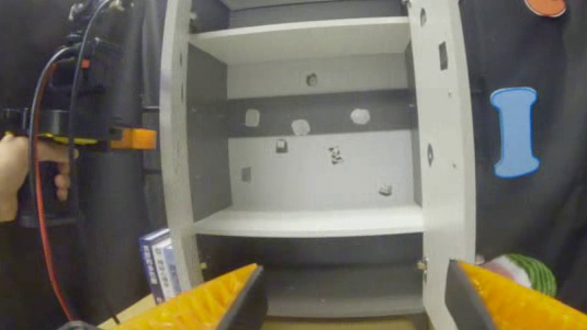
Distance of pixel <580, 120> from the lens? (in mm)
806
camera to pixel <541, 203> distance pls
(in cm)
89.2
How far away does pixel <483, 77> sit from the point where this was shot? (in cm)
88.5
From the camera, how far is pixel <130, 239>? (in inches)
42.0
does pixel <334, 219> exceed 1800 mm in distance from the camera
no
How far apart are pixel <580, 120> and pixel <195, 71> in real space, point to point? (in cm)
109.8
